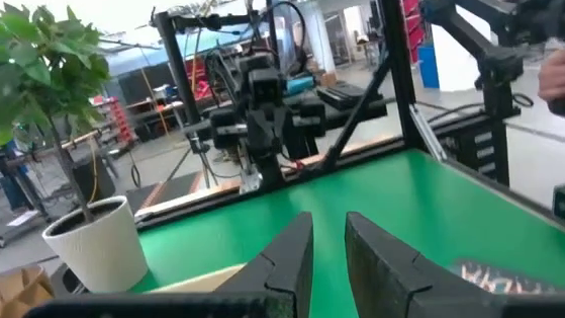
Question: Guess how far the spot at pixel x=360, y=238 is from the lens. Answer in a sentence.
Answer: The camera sees the spot at pixel x=360, y=238 at a depth of 8.2 cm.

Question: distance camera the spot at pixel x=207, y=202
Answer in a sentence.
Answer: Measured from the camera, the spot at pixel x=207, y=202 is 85.5 cm away.

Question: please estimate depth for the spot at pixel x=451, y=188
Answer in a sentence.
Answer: The estimated depth of the spot at pixel x=451, y=188 from the camera is 58.5 cm.

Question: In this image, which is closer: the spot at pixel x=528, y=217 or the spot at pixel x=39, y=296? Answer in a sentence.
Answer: Between the spot at pixel x=528, y=217 and the spot at pixel x=39, y=296, the lens is nearest to the spot at pixel x=39, y=296.

